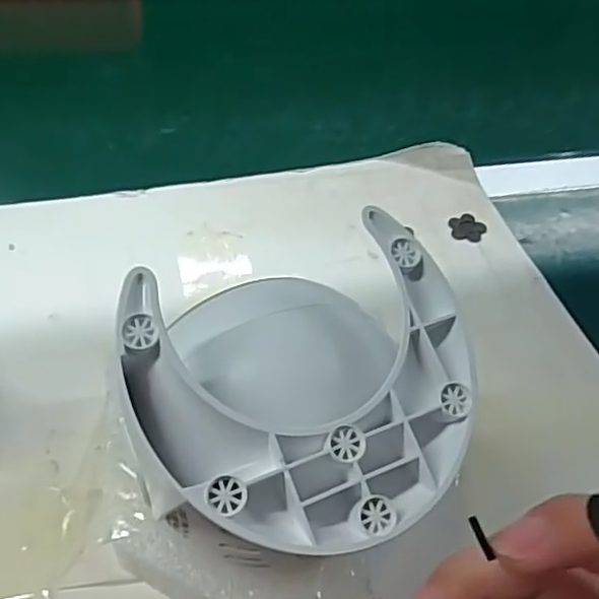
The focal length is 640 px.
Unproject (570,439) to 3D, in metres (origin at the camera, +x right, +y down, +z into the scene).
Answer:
(0.148, 0.076, 0.347)

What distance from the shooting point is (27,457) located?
0.32 metres

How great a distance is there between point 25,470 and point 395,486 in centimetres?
19.7

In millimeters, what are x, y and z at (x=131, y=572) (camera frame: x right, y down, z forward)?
(-74, 121, 282)

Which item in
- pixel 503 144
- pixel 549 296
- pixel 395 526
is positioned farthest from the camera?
pixel 503 144

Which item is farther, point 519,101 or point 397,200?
point 519,101

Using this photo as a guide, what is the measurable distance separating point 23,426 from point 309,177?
10.47 inches

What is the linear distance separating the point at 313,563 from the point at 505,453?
0.444 ft

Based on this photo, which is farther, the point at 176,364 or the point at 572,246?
the point at 572,246

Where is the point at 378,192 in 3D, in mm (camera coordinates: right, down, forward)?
(58, -79, 472)

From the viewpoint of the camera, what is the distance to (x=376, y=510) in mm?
193

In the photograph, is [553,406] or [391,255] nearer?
[391,255]

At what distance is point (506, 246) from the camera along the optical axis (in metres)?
0.45

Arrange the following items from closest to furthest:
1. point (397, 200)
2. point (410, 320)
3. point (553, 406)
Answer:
point (410, 320) < point (553, 406) < point (397, 200)

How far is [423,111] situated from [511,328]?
25.1 centimetres

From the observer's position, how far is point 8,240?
16.22 inches

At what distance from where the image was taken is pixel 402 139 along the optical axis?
0.53 m

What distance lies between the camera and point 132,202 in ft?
1.47

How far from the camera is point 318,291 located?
0.25 metres

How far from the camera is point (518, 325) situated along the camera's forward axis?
15.84 inches

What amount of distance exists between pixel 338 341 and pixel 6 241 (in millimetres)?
278

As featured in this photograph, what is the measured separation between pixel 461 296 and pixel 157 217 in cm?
21.3

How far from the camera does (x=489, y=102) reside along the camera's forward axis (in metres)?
0.58
